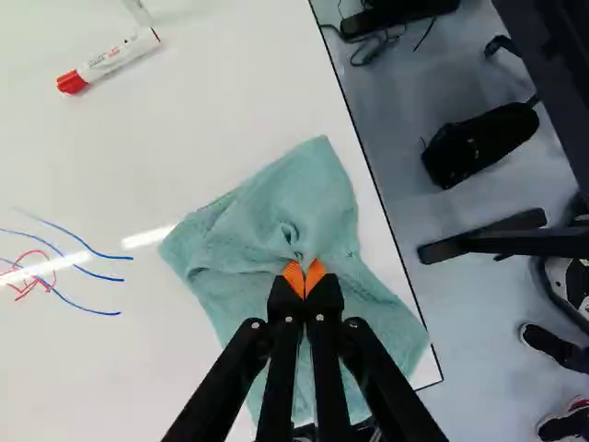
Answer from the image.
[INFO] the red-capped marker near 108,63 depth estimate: 22.7cm.
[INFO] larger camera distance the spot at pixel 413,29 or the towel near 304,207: The spot at pixel 413,29.
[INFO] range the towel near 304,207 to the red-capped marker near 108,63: 26.1cm.
